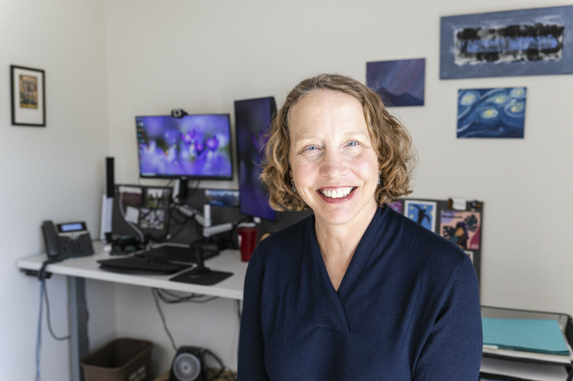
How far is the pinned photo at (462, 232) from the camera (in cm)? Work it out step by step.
Edge pixels: (439, 230), (480, 230)
Actual size across the line of sight ≈ 19.7 cm
Size in pixels = 480 − 439 = 41 px
Focal length ≈ 480 px
Distance = focal length × actual size ÷ size in pixels = 480 × 19.7 ÷ 41 = 230.6 cm
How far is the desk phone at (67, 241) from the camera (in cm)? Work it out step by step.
Edge pixels: (43, 239), (91, 239)
Actual size across the line of sight ≈ 27.1 cm
Size in pixels = 91 − 43 = 48 px
Distance = focal length × actual size ÷ size in pixels = 480 × 27.1 ÷ 48 = 271.0 cm
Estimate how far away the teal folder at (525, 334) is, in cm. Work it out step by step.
Edge pixels: (482, 334), (564, 337)
Actual size across the line of sight ≈ 31.2 cm
Size in pixels = √((564 − 482)² + (337 − 334)²) = 82 px
Distance = focal length × actual size ÷ size in pixels = 480 × 31.2 ÷ 82 = 182.6 cm
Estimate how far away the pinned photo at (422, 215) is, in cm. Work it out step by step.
Edge pixels: (404, 214), (436, 214)
Actual size across the line of sight ≈ 16.0 cm
Size in pixels = 436 − 404 = 32 px
Distance = focal length × actual size ÷ size in pixels = 480 × 16.0 ÷ 32 = 240.0 cm
